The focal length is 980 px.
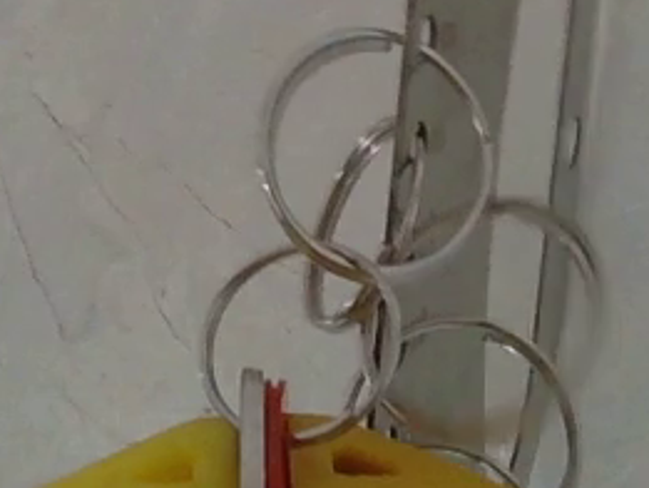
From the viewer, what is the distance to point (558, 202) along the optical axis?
0.170 meters

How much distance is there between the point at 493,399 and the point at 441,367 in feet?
0.033

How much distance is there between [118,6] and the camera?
21.0 centimetres

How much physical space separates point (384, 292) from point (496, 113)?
0.123ft

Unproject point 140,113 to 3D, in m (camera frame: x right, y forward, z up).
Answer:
(-0.039, 0.205, 0.028)

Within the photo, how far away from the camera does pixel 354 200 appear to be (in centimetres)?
18.5

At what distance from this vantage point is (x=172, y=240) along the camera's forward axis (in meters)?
0.199

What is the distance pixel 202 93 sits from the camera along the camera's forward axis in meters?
0.199

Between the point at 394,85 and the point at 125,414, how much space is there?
8.5cm

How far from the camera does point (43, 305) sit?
0.211m

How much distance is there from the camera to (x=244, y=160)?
194 millimetres

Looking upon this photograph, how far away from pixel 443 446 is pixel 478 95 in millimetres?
61

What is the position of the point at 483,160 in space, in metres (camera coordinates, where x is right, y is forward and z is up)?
(0.028, 0.173, 0.015)

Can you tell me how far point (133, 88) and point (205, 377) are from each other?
0.206 ft

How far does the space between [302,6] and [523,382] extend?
3.23 inches

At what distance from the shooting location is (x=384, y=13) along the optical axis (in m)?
0.185

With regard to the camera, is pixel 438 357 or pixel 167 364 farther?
pixel 167 364

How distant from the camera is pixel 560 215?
0.169 m

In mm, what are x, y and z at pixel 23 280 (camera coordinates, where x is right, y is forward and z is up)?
(-66, 213, -8)

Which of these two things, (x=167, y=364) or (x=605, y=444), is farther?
(x=167, y=364)
